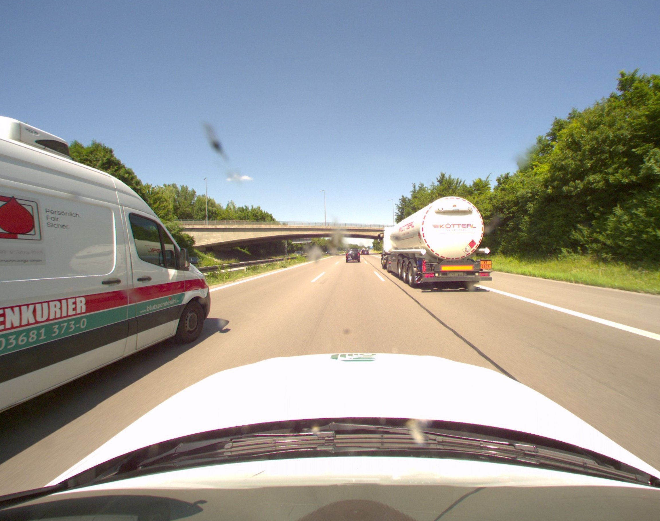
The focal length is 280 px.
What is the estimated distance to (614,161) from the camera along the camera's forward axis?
14698 millimetres

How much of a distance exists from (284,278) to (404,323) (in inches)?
434

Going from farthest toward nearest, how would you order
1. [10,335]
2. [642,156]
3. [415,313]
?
[642,156] > [415,313] > [10,335]

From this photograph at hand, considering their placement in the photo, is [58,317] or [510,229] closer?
[58,317]

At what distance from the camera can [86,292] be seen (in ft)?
10.3

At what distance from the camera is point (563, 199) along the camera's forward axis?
16986 mm

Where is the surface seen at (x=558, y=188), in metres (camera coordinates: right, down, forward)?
(14.47, -4.51, 16.39)

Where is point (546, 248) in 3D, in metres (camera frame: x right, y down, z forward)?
(15.33, -0.84, 18.55)

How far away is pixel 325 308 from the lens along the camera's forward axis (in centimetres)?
740

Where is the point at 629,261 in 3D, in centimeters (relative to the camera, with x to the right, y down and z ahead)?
(1481, 8, 1275)

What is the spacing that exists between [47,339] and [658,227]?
19.1 meters

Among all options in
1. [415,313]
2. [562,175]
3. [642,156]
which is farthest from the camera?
[562,175]

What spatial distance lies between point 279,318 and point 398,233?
9304mm

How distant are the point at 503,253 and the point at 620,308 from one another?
2005 cm

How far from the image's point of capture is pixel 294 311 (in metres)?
7.21

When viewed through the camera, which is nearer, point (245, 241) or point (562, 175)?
point (562, 175)

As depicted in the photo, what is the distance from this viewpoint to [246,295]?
10203mm

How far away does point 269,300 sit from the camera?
8.88 meters

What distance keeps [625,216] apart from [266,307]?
17.1 metres

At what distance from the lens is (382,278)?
1506cm

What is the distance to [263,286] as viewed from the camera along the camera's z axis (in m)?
12.5

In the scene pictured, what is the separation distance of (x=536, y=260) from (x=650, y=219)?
26.5 feet

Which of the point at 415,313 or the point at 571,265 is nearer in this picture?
the point at 415,313
